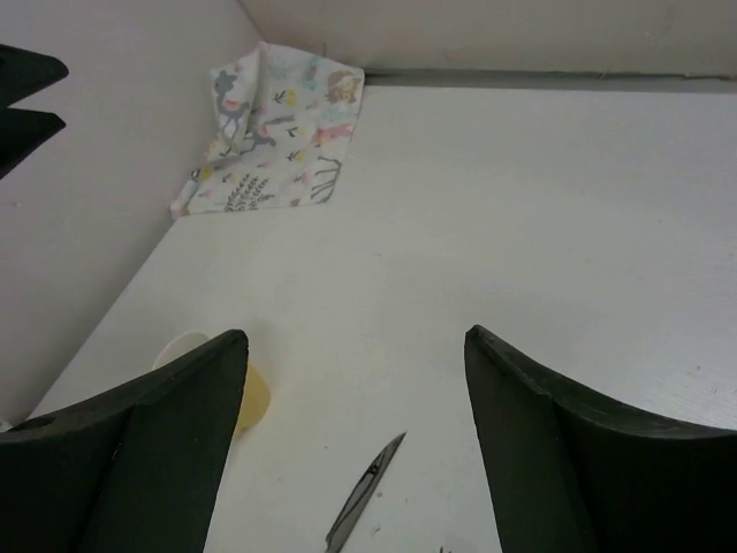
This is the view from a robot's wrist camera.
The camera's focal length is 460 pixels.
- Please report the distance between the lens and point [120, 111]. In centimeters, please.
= 65.7
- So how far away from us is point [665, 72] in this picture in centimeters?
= 50.2
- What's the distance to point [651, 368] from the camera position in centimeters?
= 34.7
